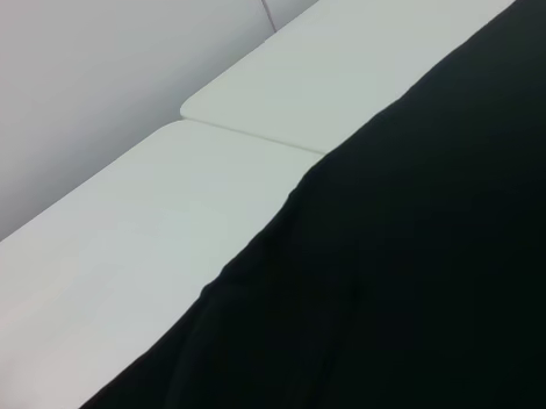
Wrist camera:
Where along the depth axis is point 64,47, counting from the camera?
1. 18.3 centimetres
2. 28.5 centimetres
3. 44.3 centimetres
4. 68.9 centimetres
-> 4. 68.9 centimetres
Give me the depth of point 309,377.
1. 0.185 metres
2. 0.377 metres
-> 2. 0.377 metres
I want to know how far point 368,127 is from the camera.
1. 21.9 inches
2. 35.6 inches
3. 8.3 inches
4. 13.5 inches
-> 1. 21.9 inches
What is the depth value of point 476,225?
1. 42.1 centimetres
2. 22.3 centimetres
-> 1. 42.1 centimetres
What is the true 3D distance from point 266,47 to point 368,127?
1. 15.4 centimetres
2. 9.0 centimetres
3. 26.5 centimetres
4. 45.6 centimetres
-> 3. 26.5 centimetres
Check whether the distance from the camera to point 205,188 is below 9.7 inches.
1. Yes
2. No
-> 2. No
